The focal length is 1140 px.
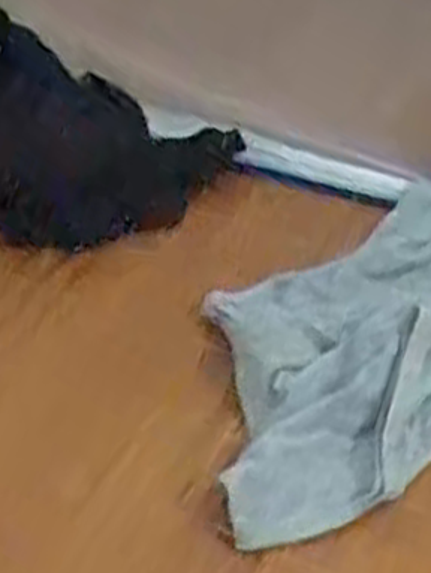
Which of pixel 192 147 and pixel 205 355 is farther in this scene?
pixel 192 147

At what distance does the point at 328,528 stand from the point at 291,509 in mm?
23

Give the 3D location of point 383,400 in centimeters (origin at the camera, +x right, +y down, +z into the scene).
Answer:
(9.8, 6.6, 65.7)

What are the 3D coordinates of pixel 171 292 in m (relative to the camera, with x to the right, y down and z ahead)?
(-0.029, 0.004, 0.761)

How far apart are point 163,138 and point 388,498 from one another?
32.7 centimetres

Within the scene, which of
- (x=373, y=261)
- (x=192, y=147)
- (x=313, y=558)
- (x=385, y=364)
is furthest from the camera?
(x=192, y=147)

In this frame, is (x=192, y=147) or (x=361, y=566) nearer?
(x=361, y=566)

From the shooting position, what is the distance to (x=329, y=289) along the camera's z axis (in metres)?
0.724

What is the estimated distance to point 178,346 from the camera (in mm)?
717

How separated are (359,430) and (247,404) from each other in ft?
0.234

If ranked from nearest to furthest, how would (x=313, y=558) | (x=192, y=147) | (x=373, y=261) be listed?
(x=313, y=558)
(x=373, y=261)
(x=192, y=147)

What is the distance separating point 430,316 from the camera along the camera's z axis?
0.684 meters

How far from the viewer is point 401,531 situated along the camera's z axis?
61.8 centimetres

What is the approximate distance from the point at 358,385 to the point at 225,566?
13.6 centimetres

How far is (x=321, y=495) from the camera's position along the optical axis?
621mm

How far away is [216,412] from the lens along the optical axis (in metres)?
0.676

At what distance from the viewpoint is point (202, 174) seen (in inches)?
32.19

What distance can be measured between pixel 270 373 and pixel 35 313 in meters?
0.167

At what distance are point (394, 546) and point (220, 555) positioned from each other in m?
0.095

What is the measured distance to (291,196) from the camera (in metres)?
0.813

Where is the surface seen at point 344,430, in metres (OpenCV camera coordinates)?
(0.074, 0.082, 0.644)

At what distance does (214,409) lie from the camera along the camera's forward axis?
0.678m

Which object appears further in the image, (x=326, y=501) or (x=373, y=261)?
(x=373, y=261)
